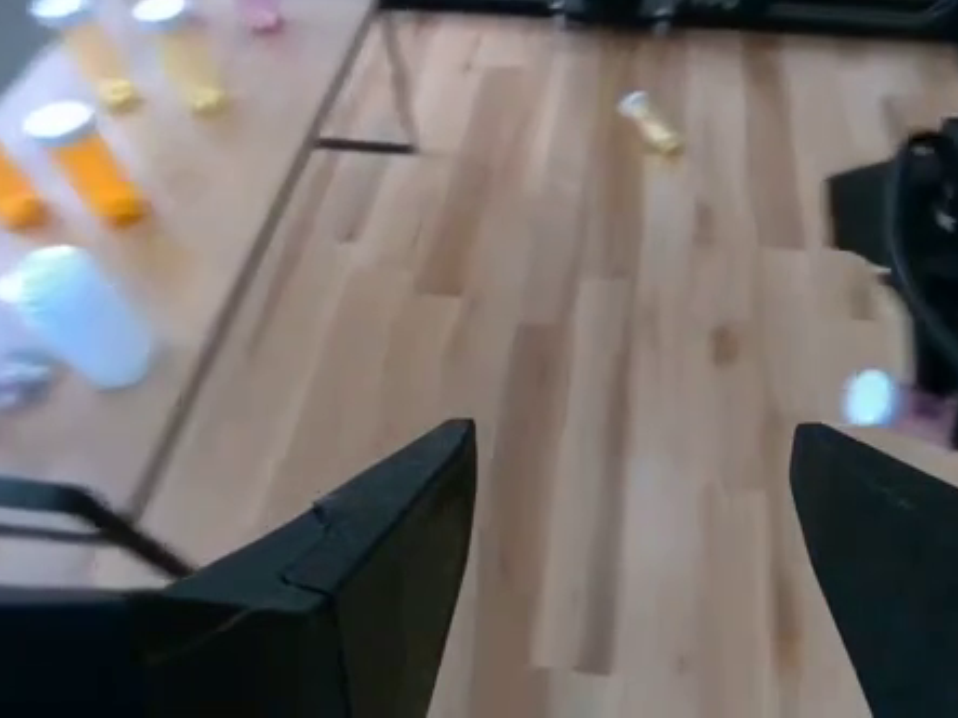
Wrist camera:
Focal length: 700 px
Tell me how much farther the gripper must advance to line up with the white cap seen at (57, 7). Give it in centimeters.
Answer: 31.4cm
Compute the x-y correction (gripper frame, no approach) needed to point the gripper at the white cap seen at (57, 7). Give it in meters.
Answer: left: 0.296m, up: 0.094m
